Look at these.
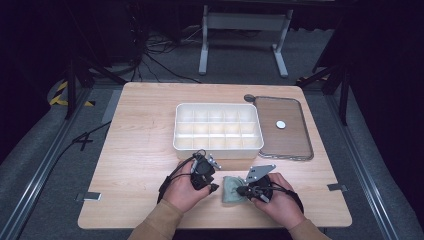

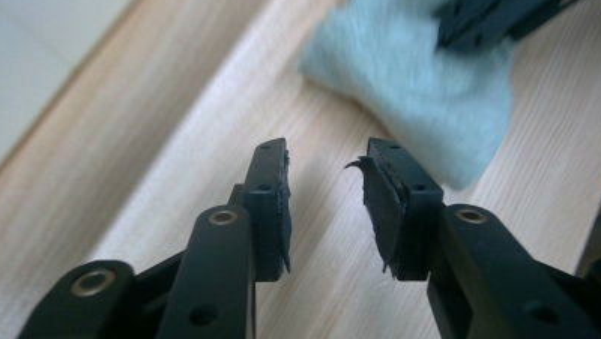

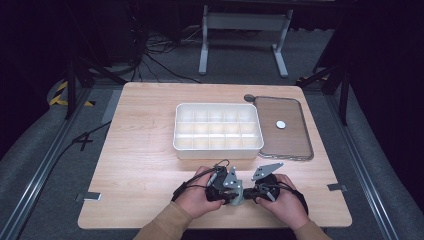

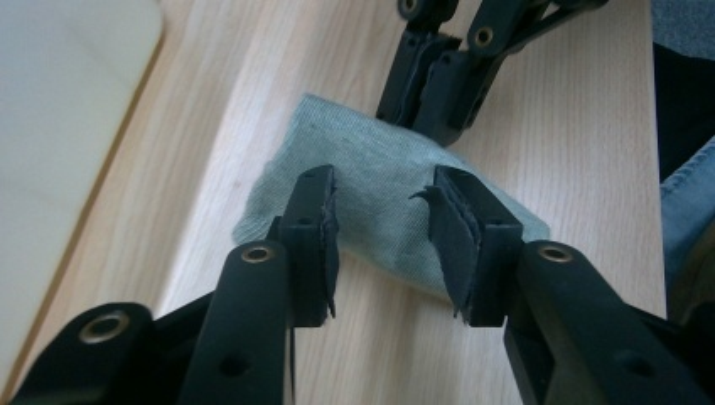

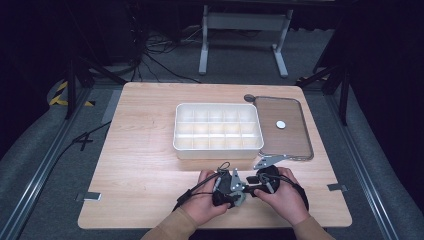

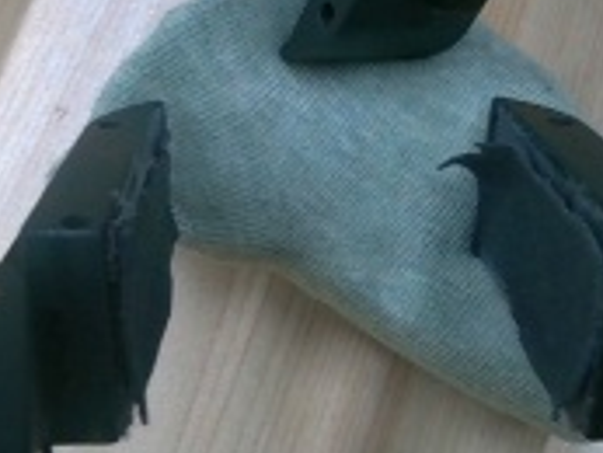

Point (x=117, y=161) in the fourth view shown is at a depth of 15.8 cm.
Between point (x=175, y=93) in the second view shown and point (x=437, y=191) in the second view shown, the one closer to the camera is point (x=437, y=191) in the second view shown.
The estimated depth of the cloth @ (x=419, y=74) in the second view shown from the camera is 11.9 cm.
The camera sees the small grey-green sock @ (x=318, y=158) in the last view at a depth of 11.0 cm.
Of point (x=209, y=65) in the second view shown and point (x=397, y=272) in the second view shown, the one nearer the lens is point (x=397, y=272) in the second view shown.
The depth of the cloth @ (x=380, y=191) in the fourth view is 9.8 cm.
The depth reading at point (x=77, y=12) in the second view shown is 10.7 cm.
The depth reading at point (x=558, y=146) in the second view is 14.8 cm.
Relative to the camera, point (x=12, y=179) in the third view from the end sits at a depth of 11.7 cm.
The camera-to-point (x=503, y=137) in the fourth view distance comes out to 14.5 cm.
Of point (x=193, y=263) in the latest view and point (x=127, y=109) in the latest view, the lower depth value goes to point (x=127, y=109) in the latest view.
